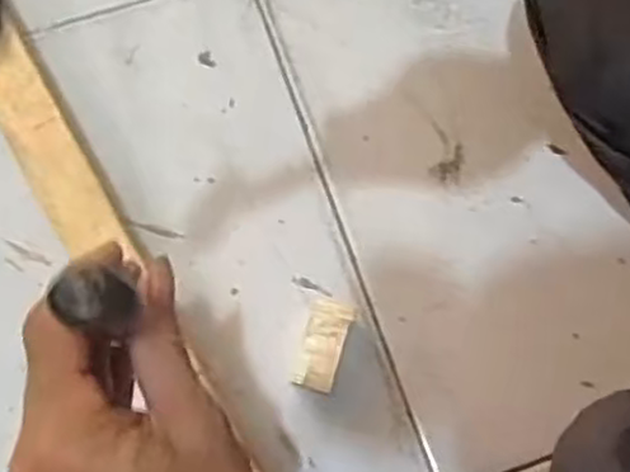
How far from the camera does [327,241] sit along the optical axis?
23.25 inches

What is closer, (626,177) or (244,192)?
(626,177)

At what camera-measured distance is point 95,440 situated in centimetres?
31.1

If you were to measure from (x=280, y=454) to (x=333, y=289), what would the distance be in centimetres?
11.3

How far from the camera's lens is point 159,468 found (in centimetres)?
31.6

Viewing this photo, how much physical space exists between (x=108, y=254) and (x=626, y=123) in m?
0.31

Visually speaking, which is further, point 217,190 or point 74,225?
point 217,190

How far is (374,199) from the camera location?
60.0 cm

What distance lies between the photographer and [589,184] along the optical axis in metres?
0.60

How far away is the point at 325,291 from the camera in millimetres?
580

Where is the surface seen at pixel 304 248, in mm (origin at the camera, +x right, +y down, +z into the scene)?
(-7, 8, 589)

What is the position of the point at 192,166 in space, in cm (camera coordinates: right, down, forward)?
(-8.5, -4.8, 60.1)

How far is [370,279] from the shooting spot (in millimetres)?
584

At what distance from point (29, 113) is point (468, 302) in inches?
12.22

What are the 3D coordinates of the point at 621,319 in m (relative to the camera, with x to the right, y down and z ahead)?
(0.206, 0.056, 0.579)

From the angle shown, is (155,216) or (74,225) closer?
(74,225)

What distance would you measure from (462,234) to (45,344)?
33.9 centimetres

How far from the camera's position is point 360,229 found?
1.951 ft

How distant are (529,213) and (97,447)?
0.38 meters

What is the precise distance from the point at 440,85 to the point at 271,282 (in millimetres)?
182

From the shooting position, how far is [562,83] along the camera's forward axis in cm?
53.0
